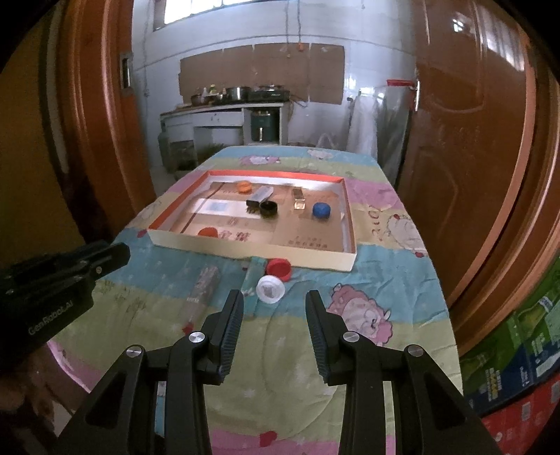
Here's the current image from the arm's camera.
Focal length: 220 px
Would the surface at (231,320) be farther from the viewpoint than the surface at (362,211)?
Options: No | Yes
No
Measure the straight-line distance from the surface at (362,211) to the surface at (231,320).
Options: 232 cm | 66 cm | 35 cm | 123 cm
35 cm
what is distance of the surface at (361,89) to the camera
Options: 323 cm | 641 cm | 162 cm | 1274 cm
162 cm
checking depth order, the surface at (314,139) or the surface at (276,125) nearer the camera?
Options: the surface at (314,139) | the surface at (276,125)
the surface at (276,125)
